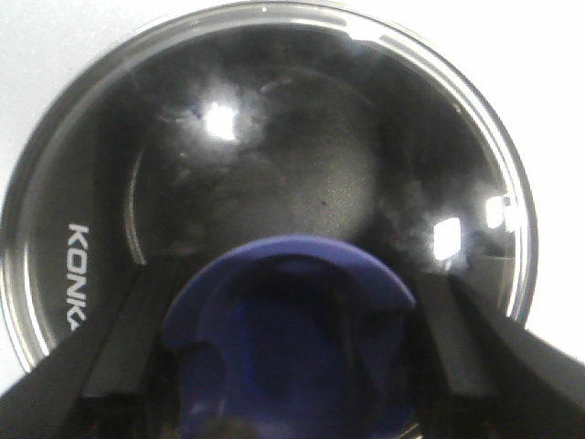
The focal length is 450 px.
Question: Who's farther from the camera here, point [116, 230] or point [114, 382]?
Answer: The farther one is point [116, 230].

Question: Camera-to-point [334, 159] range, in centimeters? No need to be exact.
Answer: The camera is 22 cm from point [334, 159].

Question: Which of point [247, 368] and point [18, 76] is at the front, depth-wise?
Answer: The closer one is point [247, 368].

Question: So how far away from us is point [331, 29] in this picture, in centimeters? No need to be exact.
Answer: Depth: 19 cm.

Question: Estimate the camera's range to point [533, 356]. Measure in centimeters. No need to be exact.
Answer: Its depth is about 8 cm.

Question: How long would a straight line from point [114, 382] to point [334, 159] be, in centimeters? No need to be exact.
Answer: Roughly 16 cm.

